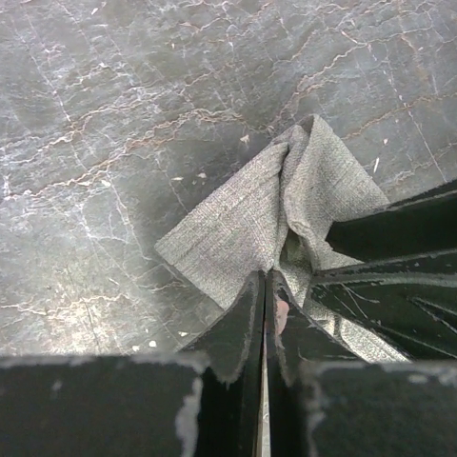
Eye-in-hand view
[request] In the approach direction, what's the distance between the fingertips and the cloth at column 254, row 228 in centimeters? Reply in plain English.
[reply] Approx. 1.9 centimeters.
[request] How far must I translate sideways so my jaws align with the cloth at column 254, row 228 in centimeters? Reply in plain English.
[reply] Should be 0.4 centimeters to the left.
